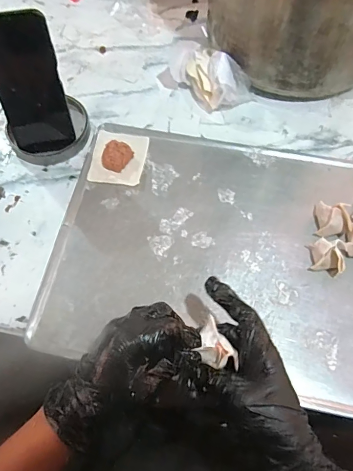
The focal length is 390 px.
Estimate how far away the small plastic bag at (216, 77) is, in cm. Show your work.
Endpoints: (184, 46), (242, 104)
True size ≈ 12.2 cm
Size in pixels = √((242 − 184)² + (104 − 46)²) = 82 px
Depth = focal length × true size ÷ size in pixels = 390 × 12.2 ÷ 82 = 58.0 cm
